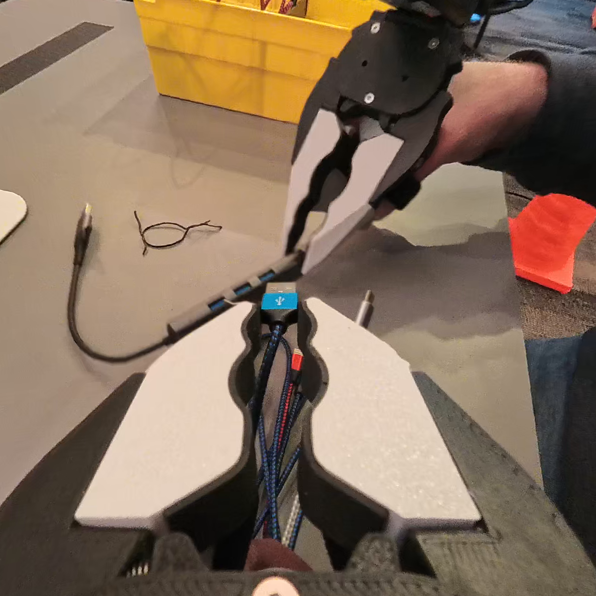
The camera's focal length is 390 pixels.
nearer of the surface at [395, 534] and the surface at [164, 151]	the surface at [395, 534]
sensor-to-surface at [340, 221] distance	262 millimeters
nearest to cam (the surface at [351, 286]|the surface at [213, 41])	the surface at [351, 286]
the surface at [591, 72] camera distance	287 millimeters
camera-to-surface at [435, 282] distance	330 millimeters
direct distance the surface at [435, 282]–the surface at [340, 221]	116 millimeters
